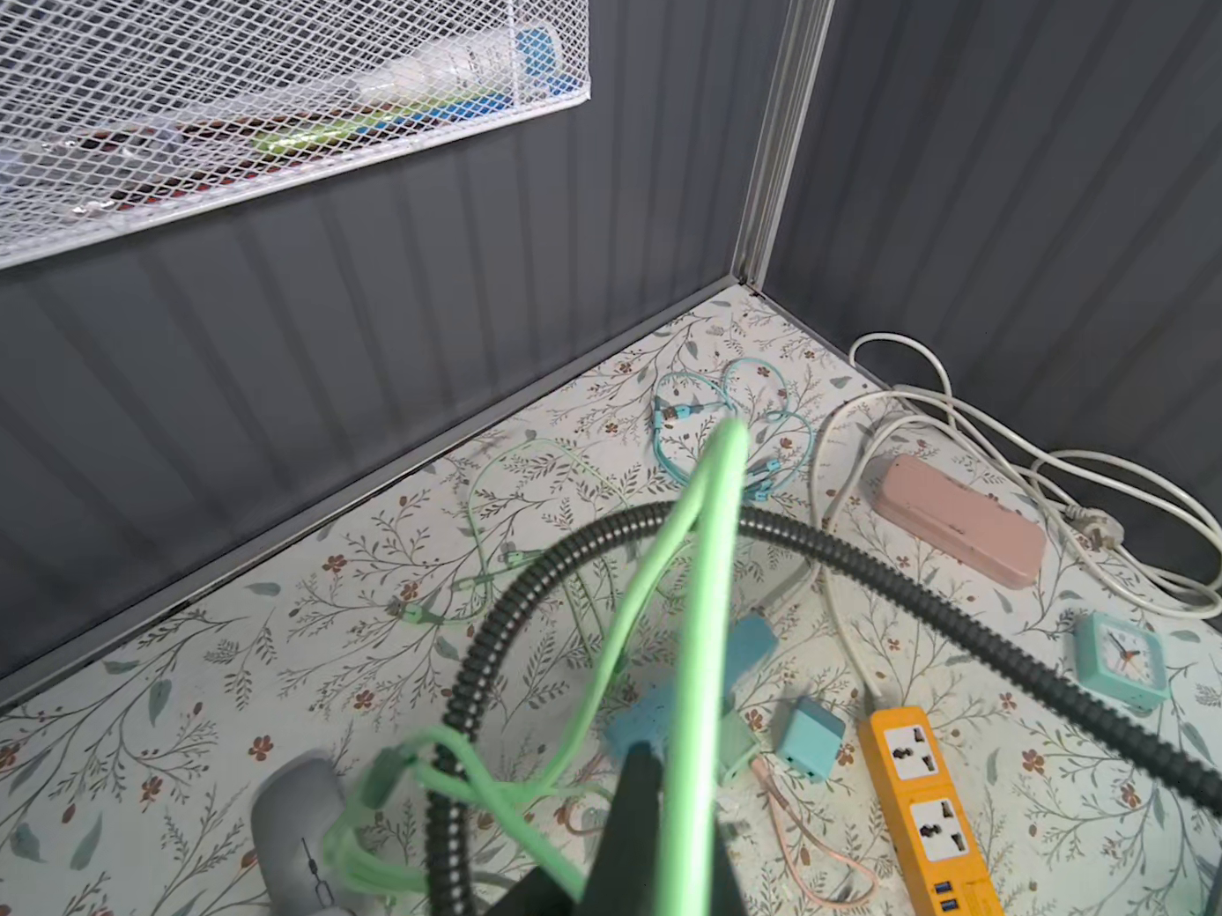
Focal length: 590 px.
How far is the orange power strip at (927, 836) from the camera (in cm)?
43.7
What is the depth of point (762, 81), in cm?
70.3
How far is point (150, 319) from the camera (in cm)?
40.6
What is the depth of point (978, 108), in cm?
58.8
